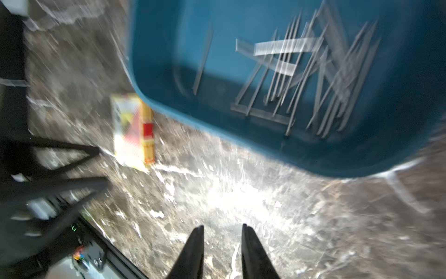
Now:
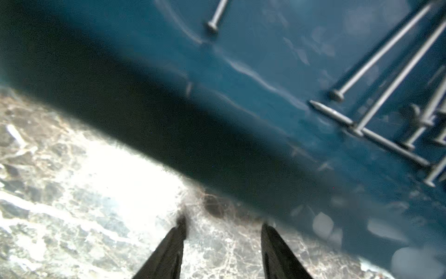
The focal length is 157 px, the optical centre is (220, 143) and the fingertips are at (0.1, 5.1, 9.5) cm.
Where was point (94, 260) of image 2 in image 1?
[190, 190]
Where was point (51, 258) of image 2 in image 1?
[176, 193]
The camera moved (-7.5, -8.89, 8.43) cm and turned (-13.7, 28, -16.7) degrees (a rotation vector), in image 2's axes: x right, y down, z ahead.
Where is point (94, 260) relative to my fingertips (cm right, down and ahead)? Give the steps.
In image 1: (190, 190)
Lens distortion: small
Without the rotation = (190, 190) rotated by (13.7, -28, 16.7) degrees = (87, 132)
Parallax in y = 132 - 260 = -128 px
Pixels from centre = 132 - 143 = -11 px
Depth = (focal length * move down - pixels from centre * move ahead) / parallax = (157 * (-8.89) - (-11) * 8.43) / (-128) = (-1395.73 - (-92.73)) / (-128) = -1303 / (-128) = 10.2 cm
Right of the camera ≈ -8.3 cm
Down from the camera ≈ 7.1 cm
From the fingertips = (right, down, depth) - fingertips = (-8.3, 7.1, 10.2) - (0.1, 5.1, 9.5) = (-8.4, 2.0, 0.7) cm
Would closing now pinch that exact spot? no
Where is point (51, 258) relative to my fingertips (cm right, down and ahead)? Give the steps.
In image 1: (176, 193)
Lens distortion: small
Without the rotation = (176, 193) rotated by (13.7, -28, 16.7) degrees = (63, 131)
Parallax in y = 131 - 258 = -127 px
Pixels from centre = 131 - 143 = -12 px
Depth = (focal length * move down - pixels from centre * move ahead) / parallax = (157 * (-8.89) - (-12) * 8.43) / (-127) = (-1395.73 - (-101.16)) / (-127) = -1294.57 / (-127) = 10.2 cm
Right of the camera ≈ -11.1 cm
Down from the camera ≈ 7.0 cm
From the fingertips = (right, down, depth) - fingertips = (-11.1, 7.0, 10.2) - (0.1, 5.1, 9.5) = (-11.2, 1.9, 0.7) cm
Would closing now pinch that exact spot? no
